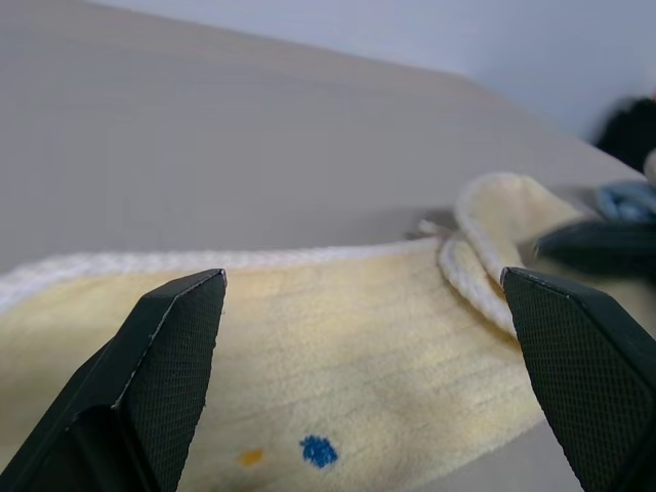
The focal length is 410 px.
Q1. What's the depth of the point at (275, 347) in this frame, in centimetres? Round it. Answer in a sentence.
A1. The point at (275, 347) is at a depth of 16 centimeters.

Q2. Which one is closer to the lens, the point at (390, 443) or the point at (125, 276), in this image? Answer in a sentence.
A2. Of the point at (125, 276) and the point at (390, 443), the one nearer the lens is the point at (390, 443).

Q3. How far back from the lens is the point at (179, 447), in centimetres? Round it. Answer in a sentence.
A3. Measured from the camera, the point at (179, 447) is 7 centimeters away.

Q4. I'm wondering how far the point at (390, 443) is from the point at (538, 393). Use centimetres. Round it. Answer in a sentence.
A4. The distance from the point at (538, 393) to the point at (390, 443) is 7 centimeters.

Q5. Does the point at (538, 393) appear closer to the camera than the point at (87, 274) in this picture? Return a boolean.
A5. True

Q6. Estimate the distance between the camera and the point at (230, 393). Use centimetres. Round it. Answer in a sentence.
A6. From the viewpoint of this photo, the point at (230, 393) is 14 centimeters away.

